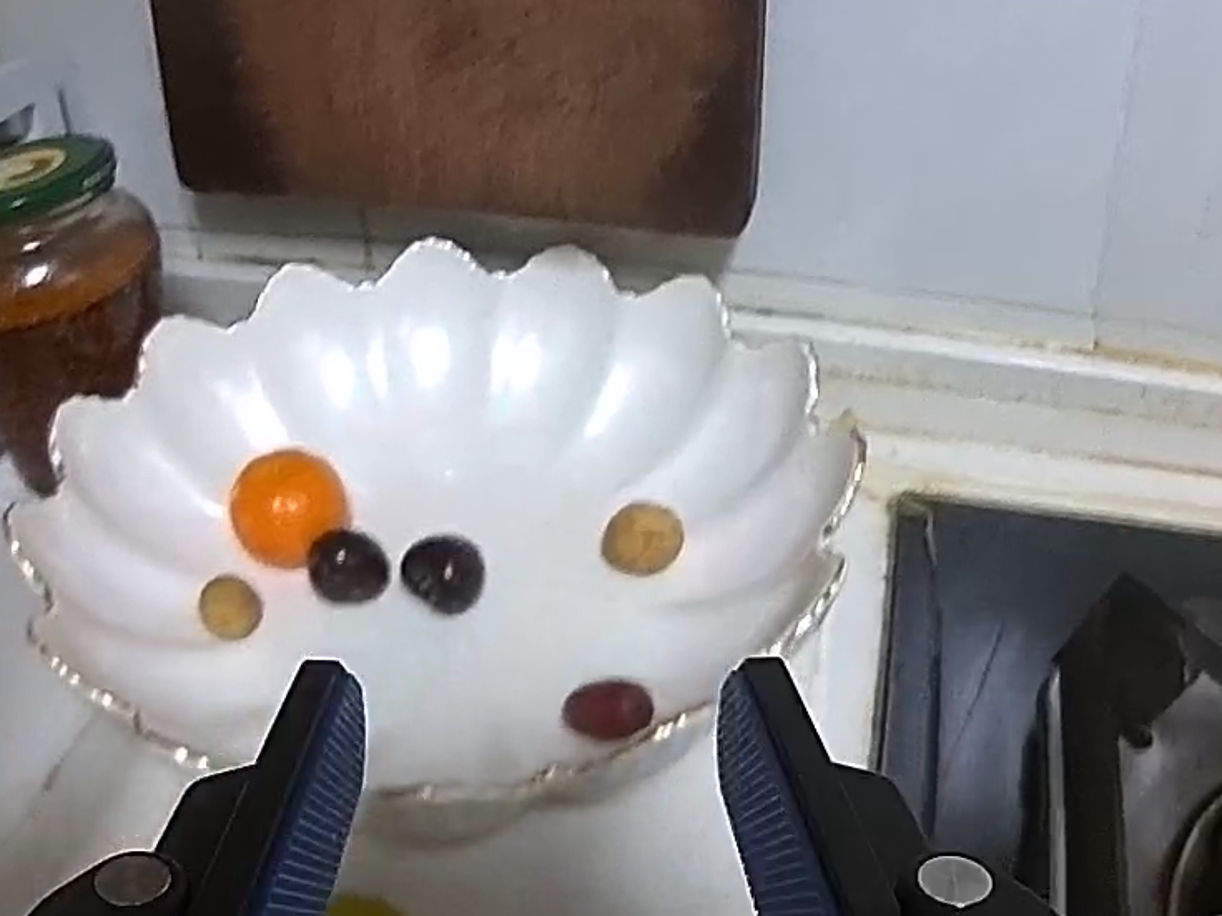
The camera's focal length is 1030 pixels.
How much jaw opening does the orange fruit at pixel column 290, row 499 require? about 0.044 m
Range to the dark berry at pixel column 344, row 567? about 0.346 m
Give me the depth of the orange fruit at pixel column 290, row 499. about 0.360 m
